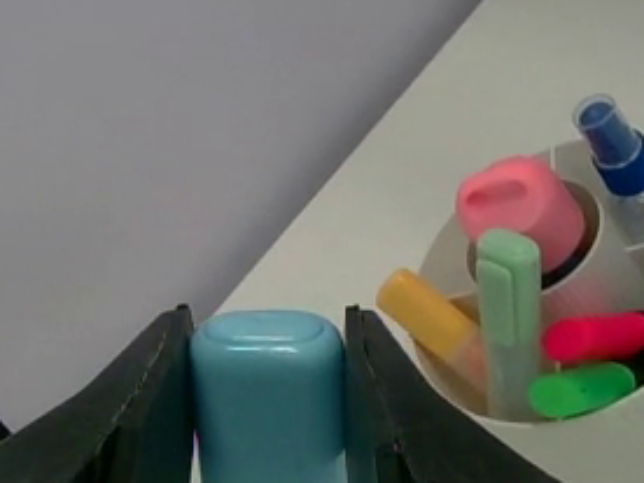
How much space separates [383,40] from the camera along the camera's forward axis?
0.695m

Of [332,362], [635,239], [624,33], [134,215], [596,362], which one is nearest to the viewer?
[332,362]

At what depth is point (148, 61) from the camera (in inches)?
24.03

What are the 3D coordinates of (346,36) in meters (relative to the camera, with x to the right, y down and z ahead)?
(0.018, -0.152, 0.678)

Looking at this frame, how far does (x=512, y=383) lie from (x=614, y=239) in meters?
0.070

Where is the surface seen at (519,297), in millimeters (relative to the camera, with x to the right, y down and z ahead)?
(70, 20, 331)

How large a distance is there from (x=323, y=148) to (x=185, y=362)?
0.579 metres

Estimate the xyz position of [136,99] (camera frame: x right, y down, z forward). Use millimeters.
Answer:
(-125, -96, 616)

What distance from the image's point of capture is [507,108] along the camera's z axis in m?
0.614

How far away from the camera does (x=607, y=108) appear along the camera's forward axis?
0.346m

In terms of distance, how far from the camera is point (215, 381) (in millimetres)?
137

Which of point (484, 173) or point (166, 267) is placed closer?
point (484, 173)

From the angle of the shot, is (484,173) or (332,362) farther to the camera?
(484,173)

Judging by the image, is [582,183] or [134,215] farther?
[134,215]

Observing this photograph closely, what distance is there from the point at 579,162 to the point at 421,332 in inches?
4.50

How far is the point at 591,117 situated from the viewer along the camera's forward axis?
349mm

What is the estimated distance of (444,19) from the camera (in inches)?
28.15

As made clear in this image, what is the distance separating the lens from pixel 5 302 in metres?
0.619

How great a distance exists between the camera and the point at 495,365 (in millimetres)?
363

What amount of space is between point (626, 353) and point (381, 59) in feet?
1.311

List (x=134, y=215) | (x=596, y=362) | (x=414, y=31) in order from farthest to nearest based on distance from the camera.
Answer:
(x=414, y=31) → (x=134, y=215) → (x=596, y=362)

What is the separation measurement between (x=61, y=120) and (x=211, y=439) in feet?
1.611
